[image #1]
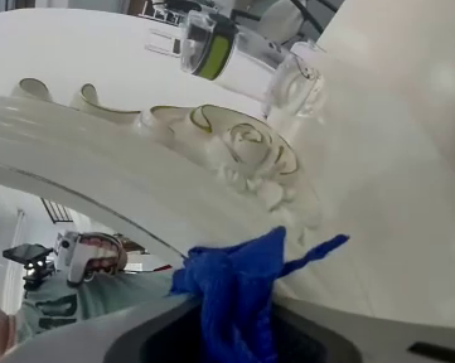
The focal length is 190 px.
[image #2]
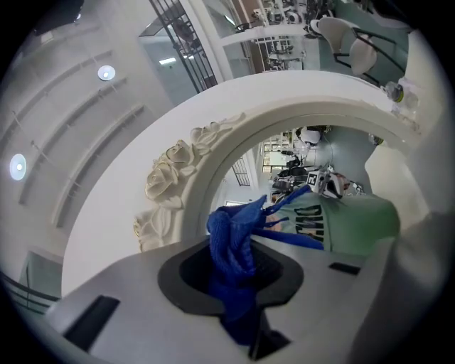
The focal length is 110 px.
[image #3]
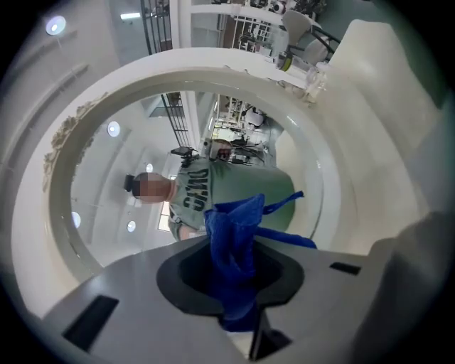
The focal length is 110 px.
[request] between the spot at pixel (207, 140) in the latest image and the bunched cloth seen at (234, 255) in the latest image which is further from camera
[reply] The spot at pixel (207, 140) in the latest image.
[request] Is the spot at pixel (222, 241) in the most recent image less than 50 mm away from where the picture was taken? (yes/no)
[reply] No.
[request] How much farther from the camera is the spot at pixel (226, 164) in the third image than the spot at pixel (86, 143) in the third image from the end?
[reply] 478 mm.
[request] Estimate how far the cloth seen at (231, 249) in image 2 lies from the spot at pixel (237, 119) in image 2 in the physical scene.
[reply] 192 mm.
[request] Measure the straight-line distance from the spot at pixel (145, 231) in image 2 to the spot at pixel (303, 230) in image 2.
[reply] 555 mm.
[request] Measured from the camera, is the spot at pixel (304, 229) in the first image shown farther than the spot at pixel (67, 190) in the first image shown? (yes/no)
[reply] Yes.
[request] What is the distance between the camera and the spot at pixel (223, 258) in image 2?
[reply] 64 mm.
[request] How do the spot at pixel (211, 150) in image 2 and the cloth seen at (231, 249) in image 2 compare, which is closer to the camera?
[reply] The cloth seen at (231, 249) in image 2.
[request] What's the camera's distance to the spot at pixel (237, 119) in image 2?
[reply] 176 mm.
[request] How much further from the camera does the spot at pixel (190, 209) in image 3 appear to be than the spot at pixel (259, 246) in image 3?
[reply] 437 mm.
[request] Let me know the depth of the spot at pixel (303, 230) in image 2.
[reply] 402 mm.
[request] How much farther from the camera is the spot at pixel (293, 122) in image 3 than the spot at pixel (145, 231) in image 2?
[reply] 102 mm.
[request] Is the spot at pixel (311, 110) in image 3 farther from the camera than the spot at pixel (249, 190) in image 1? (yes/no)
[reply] Yes.
